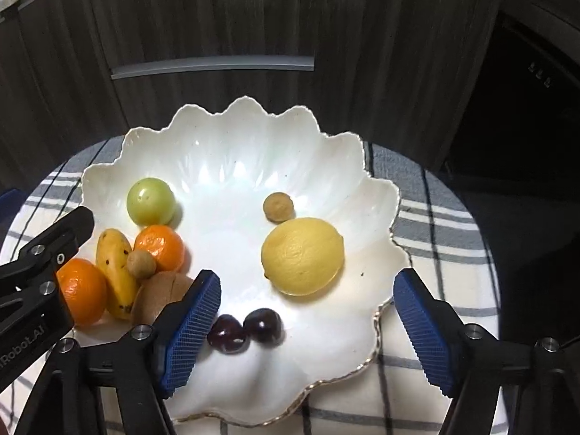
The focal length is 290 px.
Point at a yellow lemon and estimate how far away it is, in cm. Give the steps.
Location: (303, 253)
Edge pixels: (271, 281), (334, 228)
Span in the image = sqrt((334 - 271)^2 + (281 - 228)^2) = 82 px
Actual span: about 5.8 cm
Distance from the camera = focal length * actual span / span in the image = 290 * 5.8 / 82 = 20.5 cm
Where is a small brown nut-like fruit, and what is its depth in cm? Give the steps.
Location: (277, 205)
Edge pixels: (264, 212), (292, 202)
Span in the image = sqrt((292 - 264)^2 + (212 - 202)^2) = 30 px
Actual span: about 2.6 cm
Distance from the camera = focal length * actual span / span in the image = 290 * 2.6 / 30 = 25.1 cm
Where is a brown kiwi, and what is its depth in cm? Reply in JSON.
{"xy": [167, 286], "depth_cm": 17.3}
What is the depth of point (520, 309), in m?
0.408
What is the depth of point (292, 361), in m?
0.176
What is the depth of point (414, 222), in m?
0.279
